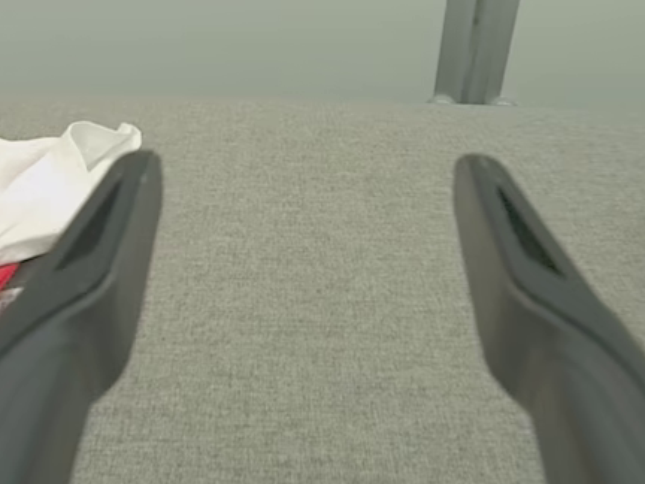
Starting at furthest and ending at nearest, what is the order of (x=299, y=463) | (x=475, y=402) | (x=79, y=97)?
1. (x=79, y=97)
2. (x=475, y=402)
3. (x=299, y=463)

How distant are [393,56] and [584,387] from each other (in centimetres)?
75.0

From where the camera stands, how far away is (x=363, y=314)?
31.4 cm

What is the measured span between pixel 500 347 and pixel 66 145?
0.992 ft

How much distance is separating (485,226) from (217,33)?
0.72 meters

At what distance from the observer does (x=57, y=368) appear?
0.244ft

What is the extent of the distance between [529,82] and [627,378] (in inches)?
31.38

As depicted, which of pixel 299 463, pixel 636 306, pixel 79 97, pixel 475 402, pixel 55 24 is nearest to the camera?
pixel 299 463

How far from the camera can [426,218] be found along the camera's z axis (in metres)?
0.37

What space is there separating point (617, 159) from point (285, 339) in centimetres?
25.4

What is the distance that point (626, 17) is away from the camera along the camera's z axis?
0.78 metres

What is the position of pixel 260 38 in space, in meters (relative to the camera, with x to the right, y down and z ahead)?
(-0.066, -0.221, 0.767)

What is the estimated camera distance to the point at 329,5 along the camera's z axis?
0.75 metres

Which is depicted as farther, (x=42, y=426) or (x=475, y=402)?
(x=475, y=402)

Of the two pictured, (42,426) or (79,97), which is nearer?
(42,426)

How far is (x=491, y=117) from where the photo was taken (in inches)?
19.11

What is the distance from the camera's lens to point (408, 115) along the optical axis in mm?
476

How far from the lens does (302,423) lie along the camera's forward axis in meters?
0.27

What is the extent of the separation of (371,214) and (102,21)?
1.662ft

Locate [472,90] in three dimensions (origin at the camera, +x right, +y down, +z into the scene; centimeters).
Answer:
(17.1, -17.3, 82.3)

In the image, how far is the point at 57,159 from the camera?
34.5 centimetres

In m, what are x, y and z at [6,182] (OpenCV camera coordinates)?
(-0.149, -0.027, 0.335)

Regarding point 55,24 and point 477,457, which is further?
point 55,24
